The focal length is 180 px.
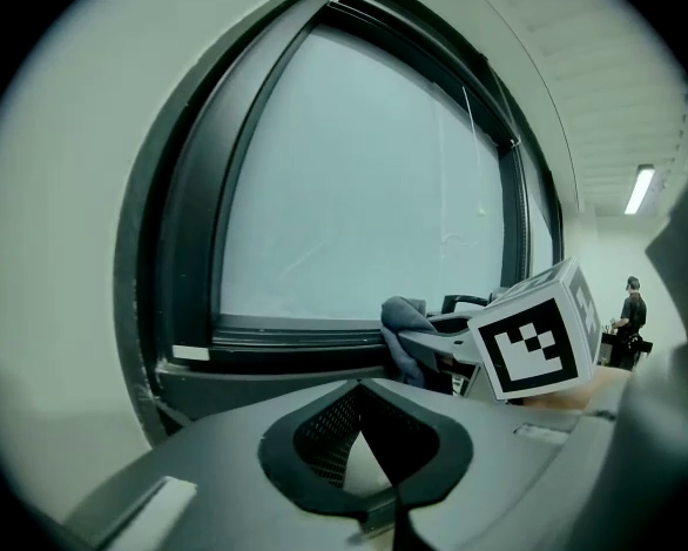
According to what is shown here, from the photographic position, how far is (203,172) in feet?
0.401

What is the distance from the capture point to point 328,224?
0.858 ft

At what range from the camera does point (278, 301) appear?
24.0cm

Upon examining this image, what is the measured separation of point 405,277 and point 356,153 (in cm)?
24.1

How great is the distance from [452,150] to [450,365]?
515 mm

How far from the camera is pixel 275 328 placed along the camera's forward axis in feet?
0.634

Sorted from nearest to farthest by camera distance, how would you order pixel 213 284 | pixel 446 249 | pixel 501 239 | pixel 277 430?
pixel 277 430
pixel 213 284
pixel 446 249
pixel 501 239

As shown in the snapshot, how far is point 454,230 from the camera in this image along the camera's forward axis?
379 millimetres

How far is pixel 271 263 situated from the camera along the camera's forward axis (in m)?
0.234

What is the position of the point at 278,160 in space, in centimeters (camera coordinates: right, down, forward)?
(-9.5, -16.8, 22.6)

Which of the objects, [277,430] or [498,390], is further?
[498,390]

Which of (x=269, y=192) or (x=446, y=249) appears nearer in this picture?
(x=269, y=192)

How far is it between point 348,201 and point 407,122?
0.263 metres

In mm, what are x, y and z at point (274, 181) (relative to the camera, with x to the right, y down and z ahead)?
(-99, -133, 227)

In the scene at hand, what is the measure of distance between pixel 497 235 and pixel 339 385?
673 mm

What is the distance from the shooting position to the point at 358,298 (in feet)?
0.948

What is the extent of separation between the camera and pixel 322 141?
0.813 ft
